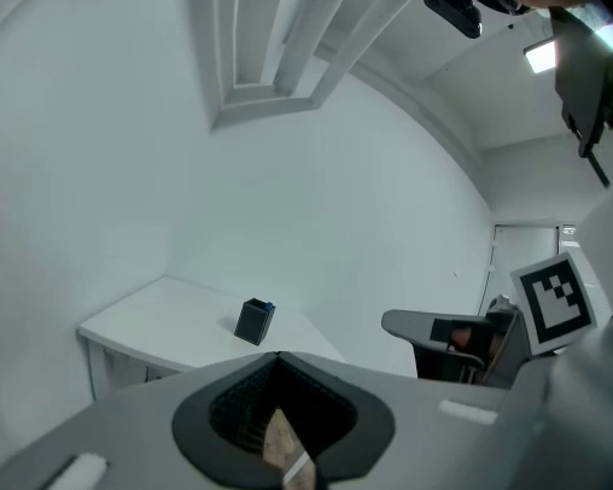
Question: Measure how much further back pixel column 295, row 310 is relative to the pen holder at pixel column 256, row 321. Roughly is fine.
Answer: It's 49 cm deeper.

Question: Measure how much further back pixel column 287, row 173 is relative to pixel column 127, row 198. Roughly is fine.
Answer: It's 61 cm deeper.

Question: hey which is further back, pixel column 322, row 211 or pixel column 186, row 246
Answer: Pixel column 322, row 211, by depth.

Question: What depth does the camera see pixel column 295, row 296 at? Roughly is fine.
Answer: Pixel column 295, row 296 sits about 100 cm away.

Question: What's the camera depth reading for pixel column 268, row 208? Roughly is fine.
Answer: 94 cm or so.

